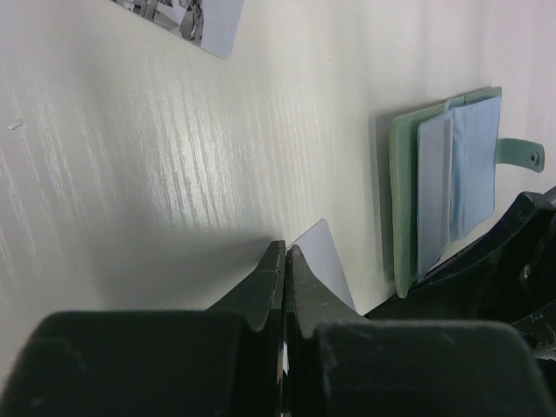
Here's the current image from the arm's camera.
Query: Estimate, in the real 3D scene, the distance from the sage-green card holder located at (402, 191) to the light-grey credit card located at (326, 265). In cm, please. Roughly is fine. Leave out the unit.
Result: 6
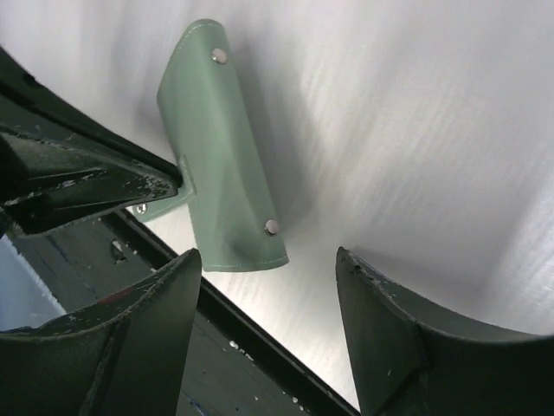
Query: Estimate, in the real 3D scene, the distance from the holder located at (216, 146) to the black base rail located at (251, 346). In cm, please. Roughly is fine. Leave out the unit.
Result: 12
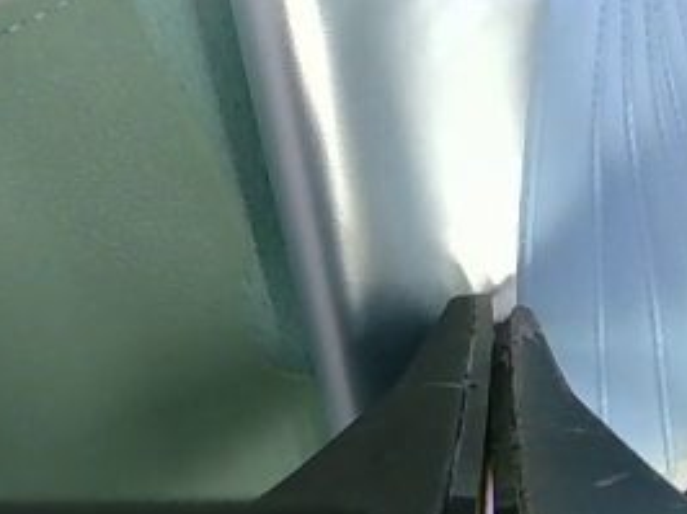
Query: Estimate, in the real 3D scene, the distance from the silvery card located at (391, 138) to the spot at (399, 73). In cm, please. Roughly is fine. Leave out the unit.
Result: 1
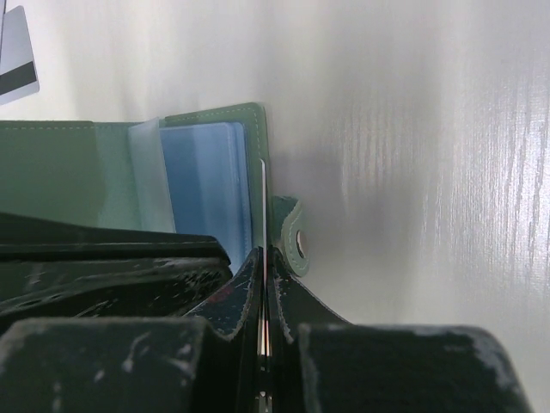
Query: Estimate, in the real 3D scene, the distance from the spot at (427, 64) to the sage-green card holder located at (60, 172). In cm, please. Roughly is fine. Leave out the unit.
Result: 16
